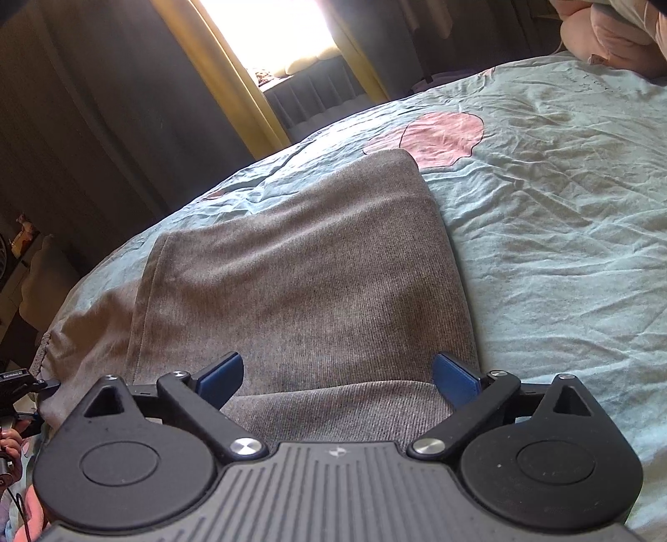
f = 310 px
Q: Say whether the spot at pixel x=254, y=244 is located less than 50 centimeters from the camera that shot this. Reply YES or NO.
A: YES
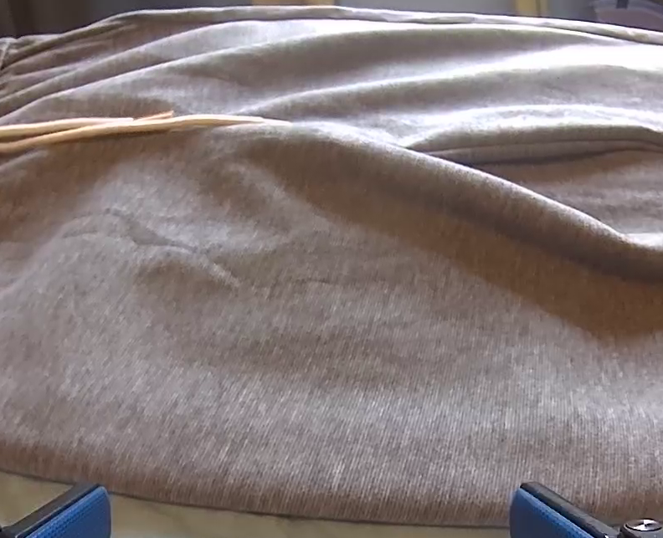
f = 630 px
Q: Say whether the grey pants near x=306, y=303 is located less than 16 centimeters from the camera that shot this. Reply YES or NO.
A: NO
